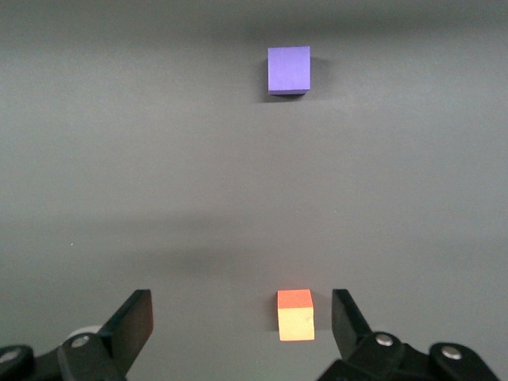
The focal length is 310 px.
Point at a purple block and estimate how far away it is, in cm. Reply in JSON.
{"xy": [289, 71], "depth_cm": 45.9}
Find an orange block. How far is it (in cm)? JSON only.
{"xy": [295, 314], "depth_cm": 53.0}
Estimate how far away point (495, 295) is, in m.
0.557
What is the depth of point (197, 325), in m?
0.605
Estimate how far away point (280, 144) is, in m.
0.531
